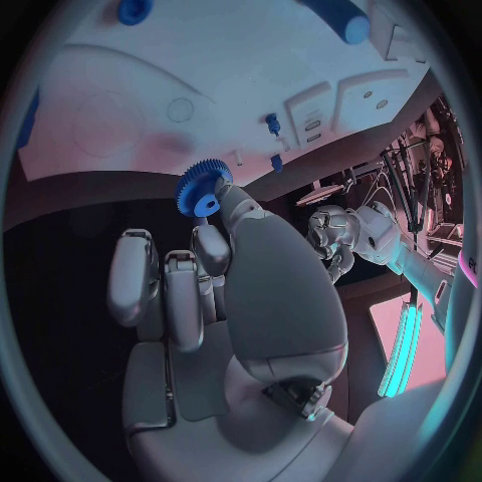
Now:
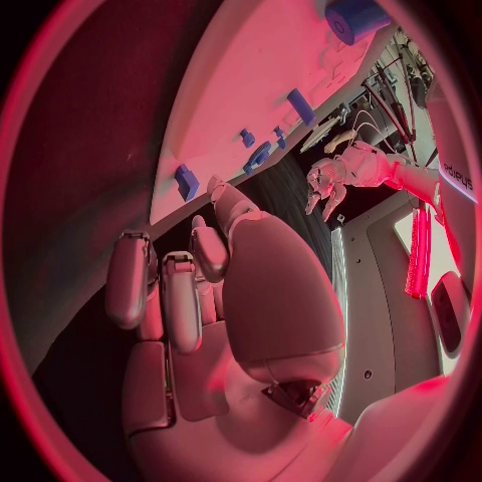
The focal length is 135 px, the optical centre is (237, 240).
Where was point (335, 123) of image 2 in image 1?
[337, 190]
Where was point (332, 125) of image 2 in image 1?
[334, 191]
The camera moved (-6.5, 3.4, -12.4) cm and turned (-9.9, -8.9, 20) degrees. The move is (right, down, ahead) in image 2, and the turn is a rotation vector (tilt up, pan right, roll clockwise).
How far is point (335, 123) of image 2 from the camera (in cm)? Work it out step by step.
Same point in image 1: (337, 190)
Lens distortion: too large to triangulate
Estimated depth: about 105.2 cm
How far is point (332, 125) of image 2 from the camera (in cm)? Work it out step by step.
Same point in image 1: (334, 191)
Lens distortion: too large to triangulate
Estimated depth: about 107.3 cm
